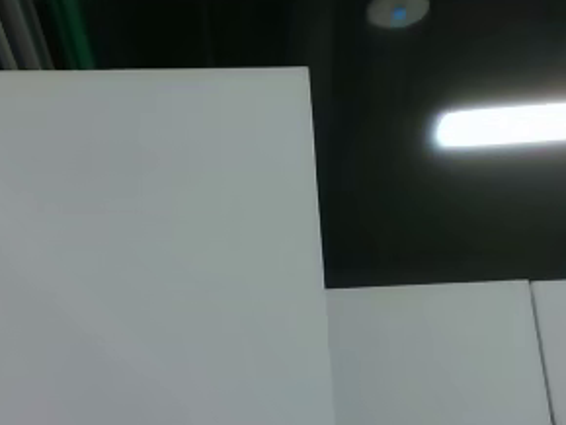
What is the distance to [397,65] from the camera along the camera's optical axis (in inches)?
175.87

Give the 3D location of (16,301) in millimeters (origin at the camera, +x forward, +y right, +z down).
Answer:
(918, -209, 70)

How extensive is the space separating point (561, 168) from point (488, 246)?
1.330 ft

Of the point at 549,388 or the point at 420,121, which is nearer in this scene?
the point at 549,388

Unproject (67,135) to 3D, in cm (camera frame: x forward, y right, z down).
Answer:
(99.2, -18.2, -6.6)

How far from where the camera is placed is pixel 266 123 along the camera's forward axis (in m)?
1.01

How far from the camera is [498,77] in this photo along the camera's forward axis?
456.7 cm

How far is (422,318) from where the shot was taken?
163.8cm

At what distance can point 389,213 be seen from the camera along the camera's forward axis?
489.5 cm

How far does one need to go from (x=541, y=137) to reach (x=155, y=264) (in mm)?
3624

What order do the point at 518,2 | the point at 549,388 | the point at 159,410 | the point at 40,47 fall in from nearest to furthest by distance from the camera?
1. the point at 159,410
2. the point at 549,388
3. the point at 40,47
4. the point at 518,2

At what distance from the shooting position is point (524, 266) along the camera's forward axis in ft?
15.69

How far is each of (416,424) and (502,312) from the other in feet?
0.65

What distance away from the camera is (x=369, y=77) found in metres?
4.53

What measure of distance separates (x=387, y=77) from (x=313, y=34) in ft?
2.52

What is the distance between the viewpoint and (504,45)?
436.4cm

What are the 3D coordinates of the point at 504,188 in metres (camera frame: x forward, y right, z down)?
(4.875, 0.875, -0.097)

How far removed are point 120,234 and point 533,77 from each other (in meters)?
3.80

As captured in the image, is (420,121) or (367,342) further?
(420,121)

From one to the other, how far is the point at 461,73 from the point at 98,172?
3.69 m

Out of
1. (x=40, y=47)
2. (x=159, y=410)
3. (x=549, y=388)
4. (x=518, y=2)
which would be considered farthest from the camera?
(x=518, y=2)

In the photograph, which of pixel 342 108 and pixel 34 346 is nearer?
pixel 34 346

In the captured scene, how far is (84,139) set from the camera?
991 millimetres
